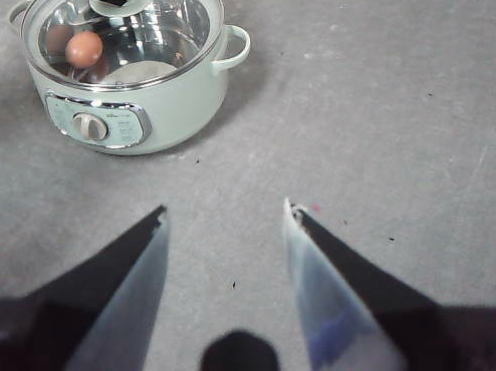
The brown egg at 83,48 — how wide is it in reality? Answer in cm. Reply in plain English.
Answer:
Looks like 4.6 centimeters.
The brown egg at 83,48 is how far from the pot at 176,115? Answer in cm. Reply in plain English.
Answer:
16.7 centimeters or so.
